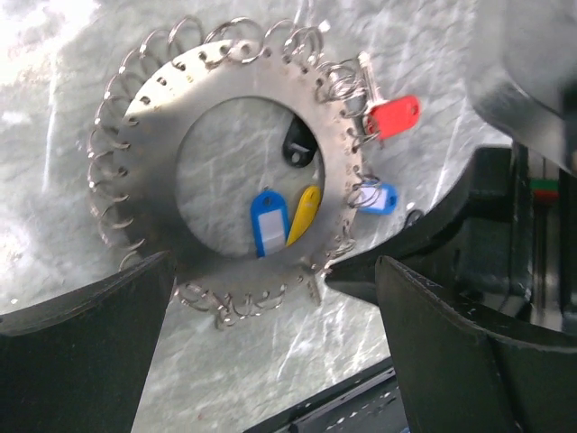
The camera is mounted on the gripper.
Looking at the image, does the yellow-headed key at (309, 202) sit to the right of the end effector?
Yep

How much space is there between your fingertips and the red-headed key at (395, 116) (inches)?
5.7 inches

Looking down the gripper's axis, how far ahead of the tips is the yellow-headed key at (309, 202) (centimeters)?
6.4 centimeters

